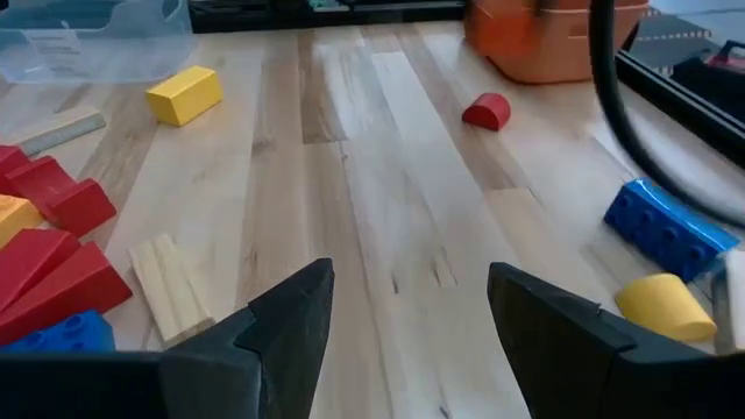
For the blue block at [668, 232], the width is 37 mm.
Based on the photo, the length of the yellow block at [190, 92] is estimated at 67 mm.
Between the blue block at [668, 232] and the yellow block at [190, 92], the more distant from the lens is the yellow block.
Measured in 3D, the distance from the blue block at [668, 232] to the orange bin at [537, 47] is 233 mm.
